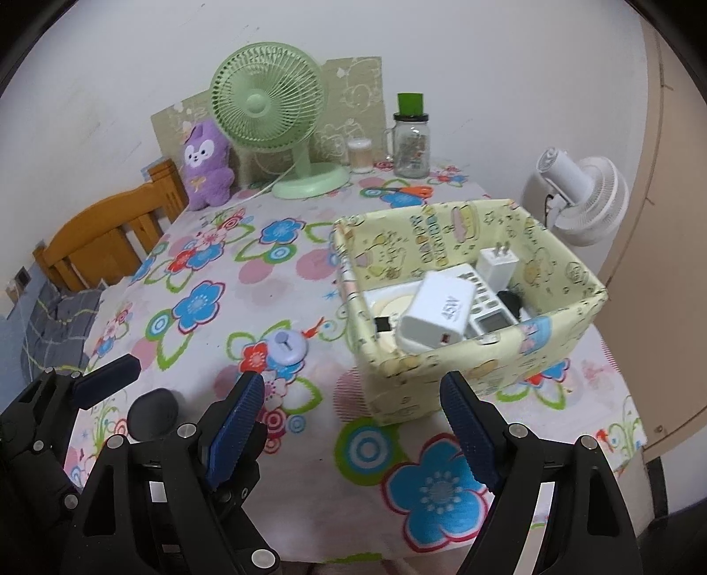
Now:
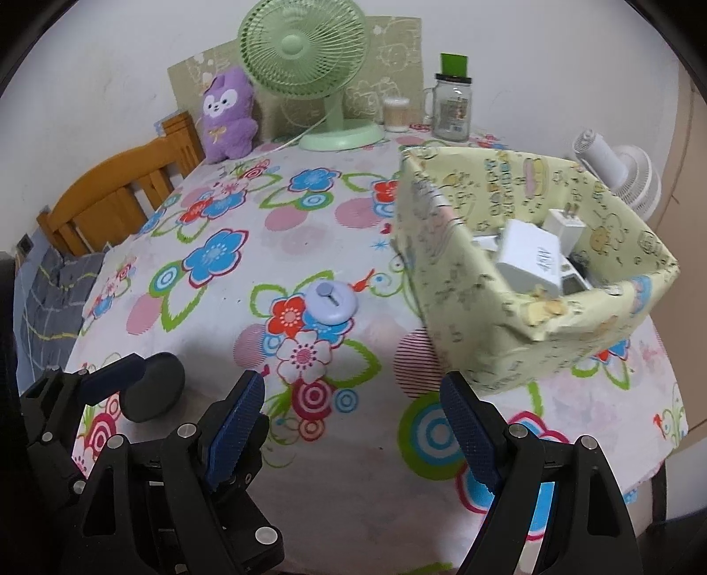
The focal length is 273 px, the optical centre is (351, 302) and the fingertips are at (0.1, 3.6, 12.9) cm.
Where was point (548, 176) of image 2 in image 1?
[478, 219]
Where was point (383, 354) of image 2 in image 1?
[325, 388]
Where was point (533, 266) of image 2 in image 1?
[437, 316]
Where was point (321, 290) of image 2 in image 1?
[278, 338]
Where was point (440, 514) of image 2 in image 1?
[368, 513]
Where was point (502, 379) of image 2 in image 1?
[399, 410]
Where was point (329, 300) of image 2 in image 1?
[285, 346]
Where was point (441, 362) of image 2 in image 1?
[366, 394]
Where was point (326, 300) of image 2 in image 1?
[283, 346]
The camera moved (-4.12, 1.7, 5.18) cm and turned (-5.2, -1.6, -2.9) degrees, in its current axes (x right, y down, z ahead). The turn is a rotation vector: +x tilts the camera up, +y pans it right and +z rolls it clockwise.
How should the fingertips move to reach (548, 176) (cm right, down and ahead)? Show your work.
Match in image 1: (478, 219)
Lens distortion: too large to triangulate
Estimated depth ~ 18.3 cm
Right of the camera ~ 18.3 cm
Down from the camera ~ -11.7 cm
From the fingertips = (right, down, depth) - fingertips = (18.3, -11.7, 18.3) - (0.1, 3.6, 12.9) = (18.2, -15.3, 5.4) cm
If I closed now, would that point be between the fingertips? no
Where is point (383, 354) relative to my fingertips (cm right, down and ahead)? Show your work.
Match in image 1: (325, 388)
Lens distortion: small
With the camera's turn undone = (325, 388) rotated by (5.2, 1.6, 2.9) degrees = (330, 360)
Shift in x = 330 - 383 = -53 px
Pixels from centre = 330 - 351 = -21 px
Depth = (focal length * move right - pixels from centre * move ahead) / shift = (273 * (-4.12) - (-21) * 5.18) / (-53) = (-1124.76 - (-108.78)) / (-53) = -1015.98 / (-53) = 19.2 cm
Right of the camera = (x - centre x) * depth / focal length = (383 - 351) * 19.2 / 273 = 2.3 cm
Down from the camera = (y - centre y) * depth / focal length = (354 - 302) * 19.2 / 273 = 3.7 cm
From the fingertips = (right, down, depth) - fingertips = (2.3, 3.7, 19.2) - (0.1, 3.6, 12.9) = (2.2, 0.1, 6.3) cm
If I closed now, would that point be between the fingertips? no
